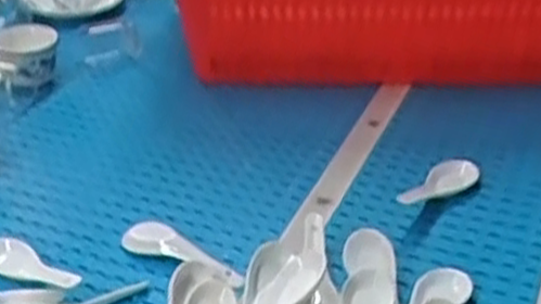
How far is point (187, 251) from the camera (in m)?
0.72
